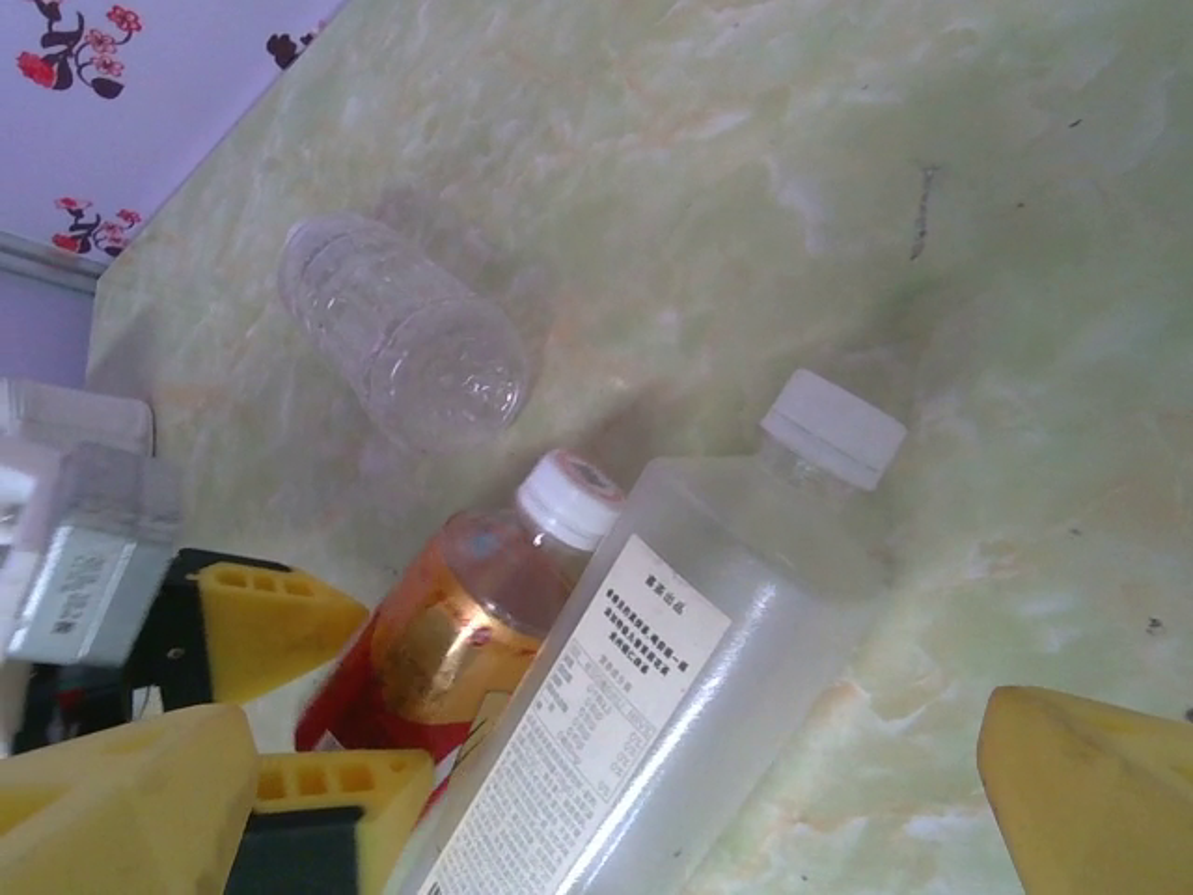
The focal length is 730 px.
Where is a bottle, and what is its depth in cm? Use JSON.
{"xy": [722, 605], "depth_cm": 15.4}
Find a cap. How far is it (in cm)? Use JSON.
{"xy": [826, 424], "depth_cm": 16.3}
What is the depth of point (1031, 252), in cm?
17.9
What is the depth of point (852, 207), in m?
0.211
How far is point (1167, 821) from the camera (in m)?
0.063
